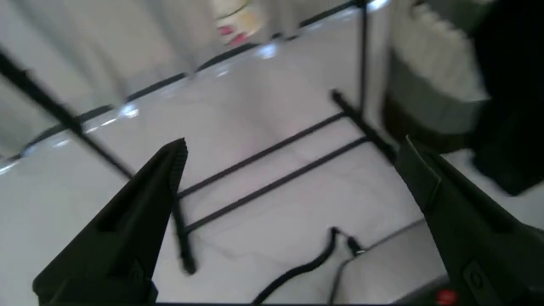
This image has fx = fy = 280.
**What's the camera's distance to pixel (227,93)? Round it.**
50 in.

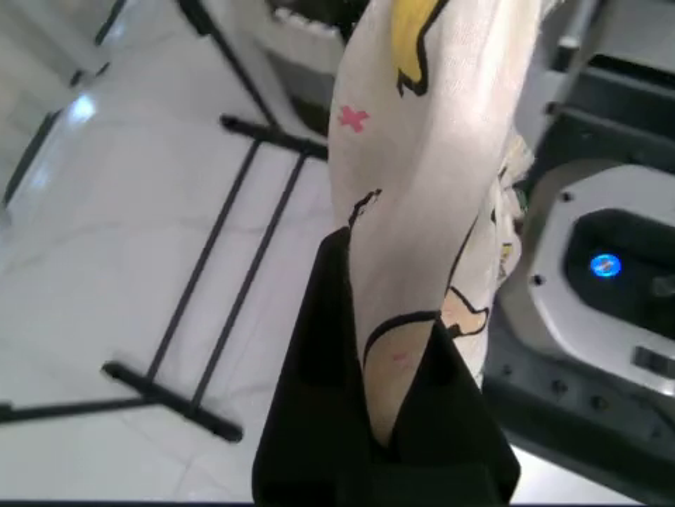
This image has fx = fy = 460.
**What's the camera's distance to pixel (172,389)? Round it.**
43 in.

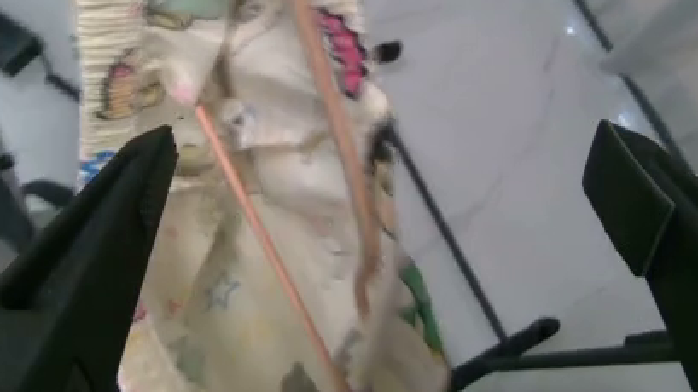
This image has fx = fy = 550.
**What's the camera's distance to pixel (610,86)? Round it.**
58 in.

